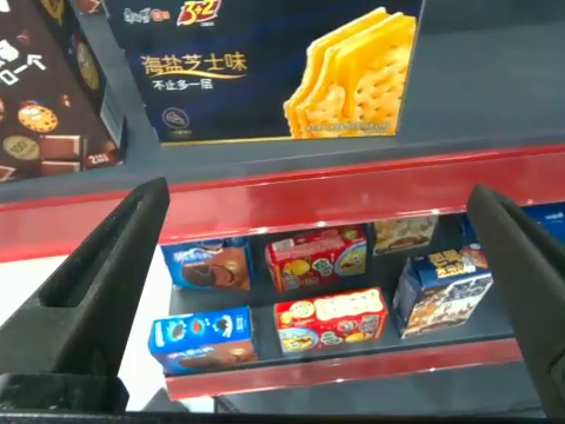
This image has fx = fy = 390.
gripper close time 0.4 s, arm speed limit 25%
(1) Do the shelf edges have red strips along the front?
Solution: Yes, they're red.
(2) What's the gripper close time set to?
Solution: The gripper close time is 0.4 s.
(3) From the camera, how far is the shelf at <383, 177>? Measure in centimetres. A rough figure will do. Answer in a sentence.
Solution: It's about 24 cm away.
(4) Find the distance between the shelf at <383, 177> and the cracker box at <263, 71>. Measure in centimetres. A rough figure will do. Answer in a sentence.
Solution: It's about 10 cm.
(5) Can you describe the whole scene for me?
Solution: A wrist or gripper camera is looking at dark grey shelves with red front edges, stocked with boxed snacks. A big dark blue box with crackers pictured on it and a brown box sit on the upper shelf, with smaller blue and red boxes below. Black gripper fingers come in from the left and right.
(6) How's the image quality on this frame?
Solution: A bit soft and low-res, but evenly lit.
